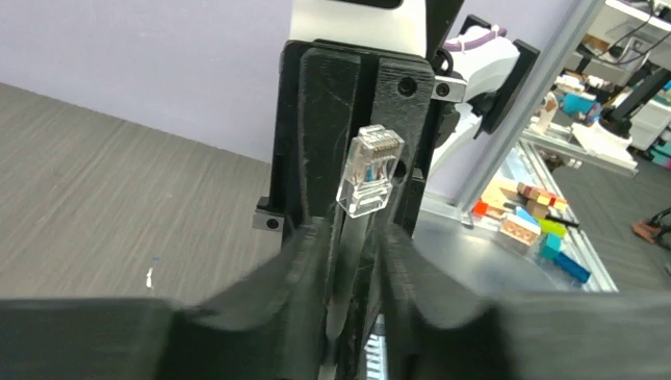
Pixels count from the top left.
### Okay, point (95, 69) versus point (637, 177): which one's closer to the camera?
Point (95, 69)

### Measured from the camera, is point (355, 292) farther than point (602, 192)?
Nope

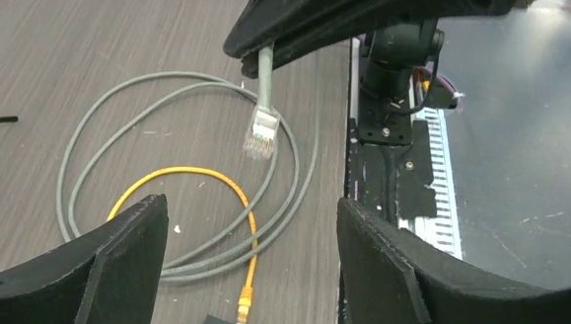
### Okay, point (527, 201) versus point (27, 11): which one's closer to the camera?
Point (527, 201)

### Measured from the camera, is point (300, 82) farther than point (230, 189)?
Yep

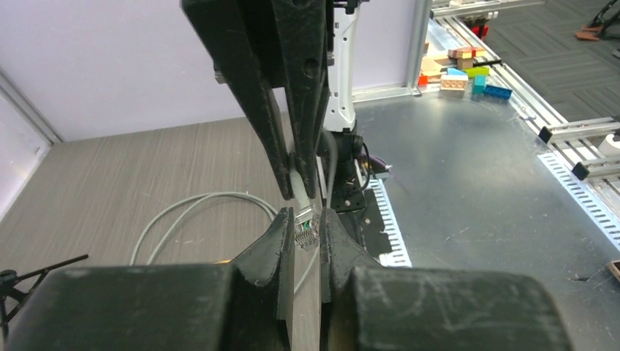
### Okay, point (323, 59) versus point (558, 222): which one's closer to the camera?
Point (323, 59)

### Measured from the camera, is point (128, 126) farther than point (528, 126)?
Yep

